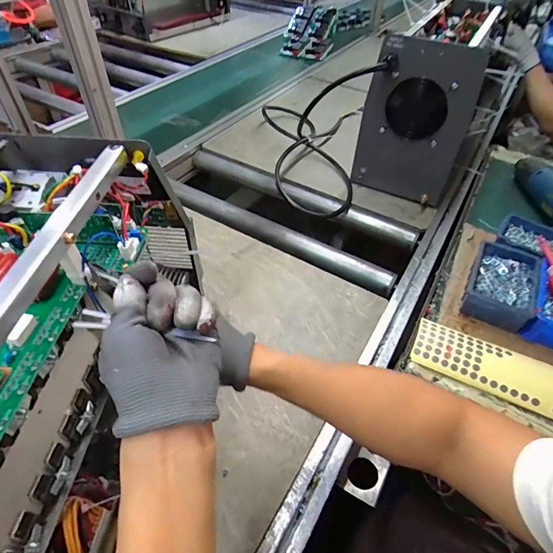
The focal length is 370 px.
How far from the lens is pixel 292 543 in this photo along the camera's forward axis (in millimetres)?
391

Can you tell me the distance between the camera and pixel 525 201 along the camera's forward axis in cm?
83.3

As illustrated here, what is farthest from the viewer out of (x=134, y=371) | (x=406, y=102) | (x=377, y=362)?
(x=406, y=102)

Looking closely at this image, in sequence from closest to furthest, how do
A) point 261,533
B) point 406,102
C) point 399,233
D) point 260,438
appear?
point 261,533 < point 260,438 < point 406,102 < point 399,233

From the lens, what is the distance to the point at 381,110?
718mm

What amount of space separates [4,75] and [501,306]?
110.5 cm

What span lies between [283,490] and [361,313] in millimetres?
290

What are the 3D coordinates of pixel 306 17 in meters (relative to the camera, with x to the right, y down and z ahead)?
(0.138, -1.172, 1.659)

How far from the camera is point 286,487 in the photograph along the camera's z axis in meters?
0.42

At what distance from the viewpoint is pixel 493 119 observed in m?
1.07

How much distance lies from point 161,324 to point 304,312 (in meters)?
0.35

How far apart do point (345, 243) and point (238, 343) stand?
2.654 ft

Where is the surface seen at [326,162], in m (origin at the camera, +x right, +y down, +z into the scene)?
(0.123, -0.281, 0.900)

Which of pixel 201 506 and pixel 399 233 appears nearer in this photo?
pixel 201 506

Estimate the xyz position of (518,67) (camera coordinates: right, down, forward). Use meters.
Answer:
(0.725, -0.626, 1.100)

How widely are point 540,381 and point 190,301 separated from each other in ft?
1.62

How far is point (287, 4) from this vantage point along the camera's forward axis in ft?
7.37

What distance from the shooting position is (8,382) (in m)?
0.24

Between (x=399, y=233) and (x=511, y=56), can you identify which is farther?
(x=511, y=56)

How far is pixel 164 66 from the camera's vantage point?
1353mm

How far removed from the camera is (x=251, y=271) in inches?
25.43

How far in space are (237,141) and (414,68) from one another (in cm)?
47.9

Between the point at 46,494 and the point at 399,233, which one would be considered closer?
the point at 46,494
